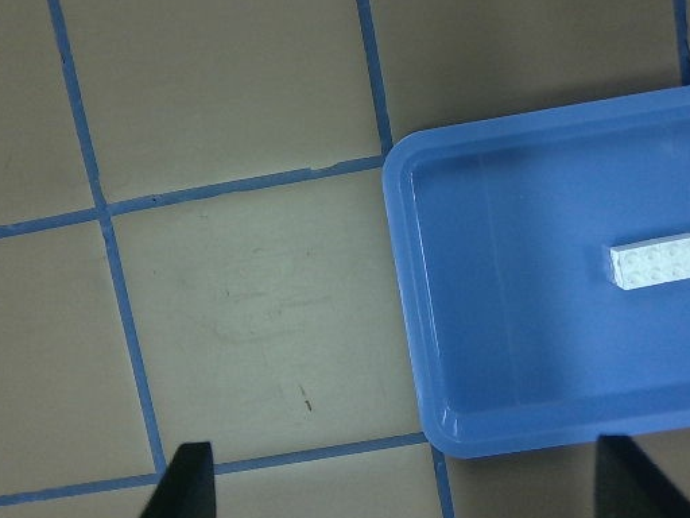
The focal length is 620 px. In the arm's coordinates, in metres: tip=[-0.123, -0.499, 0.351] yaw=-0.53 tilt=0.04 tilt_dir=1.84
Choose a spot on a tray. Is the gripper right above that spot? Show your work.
Tray: pixel (510, 333)
Going straight down, the gripper lands at: (380, 258)
Error right in the picture ≈ 0.107 m
Error up in the picture ≈ -0.065 m
Picture right, in the arm's axes = (cos(yaw), sin(yaw)) = (cos(-0.53), sin(-0.53)) = (0.863, -0.506)
Picture up, in the arm's axes = (-sin(yaw), cos(yaw)) = (0.506, 0.863)
Move = error right × picture right + error up × picture up = 0.107 × (0.863, -0.506) + (-0.065) × (0.506, 0.863) = (0.059, -0.110) m
New position = tip + move = (-0.123, -0.499) + (0.059, -0.110) = (-0.064, -0.609) m
Length of the move = √(0.059² + (-0.110)²) = 0.125 m
Lined up (within 0.02 m)? 0.125 ≥ 0.02, so no
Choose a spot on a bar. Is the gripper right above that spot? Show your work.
Bar: pixel (656, 262)
Going straight down, the gripper lands at: (380, 258)
Error right in the picture ≈ 0.215 m
Error up in the picture ≈ -0.003 m
Picture right, in the arm's axes = (cos(yaw), sin(yaw)) = (cos(-0.53), sin(-0.53)) = (0.863, -0.506)
Picture up, in the arm's axes = (-sin(yaw), cos(yaw)) = (0.506, 0.863)
Move = error right × picture right + error up × picture up = 0.215 × (0.863, -0.506) + (-0.003) × (0.506, 0.863) = (0.184, -0.111) m
New position = tip + move = (-0.123, -0.499) + (0.184, -0.111) = (0.061, -0.610) m
Length of the move = √(0.184² + (-0.111)²) = 0.215 m
Lined up (within 0.02 m)? 0.215 ≥ 0.02, so no
